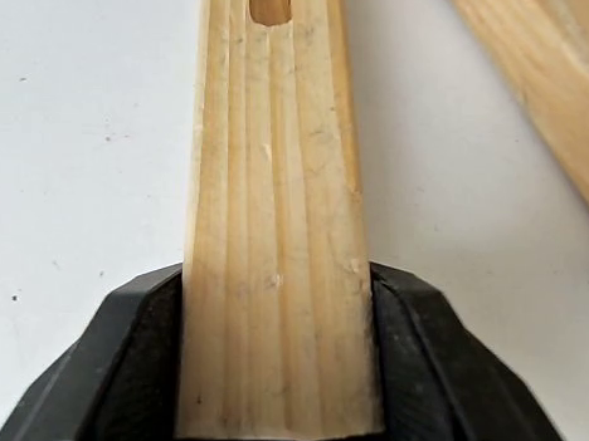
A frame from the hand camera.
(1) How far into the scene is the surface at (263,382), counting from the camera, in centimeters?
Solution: 7.1 cm
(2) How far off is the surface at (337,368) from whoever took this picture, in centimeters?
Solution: 7.3 cm
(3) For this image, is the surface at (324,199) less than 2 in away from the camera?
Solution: No
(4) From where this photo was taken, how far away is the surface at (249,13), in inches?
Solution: 4.5 in
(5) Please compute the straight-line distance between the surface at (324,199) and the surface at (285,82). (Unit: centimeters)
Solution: 3.5 cm
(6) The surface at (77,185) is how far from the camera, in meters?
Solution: 0.114 m
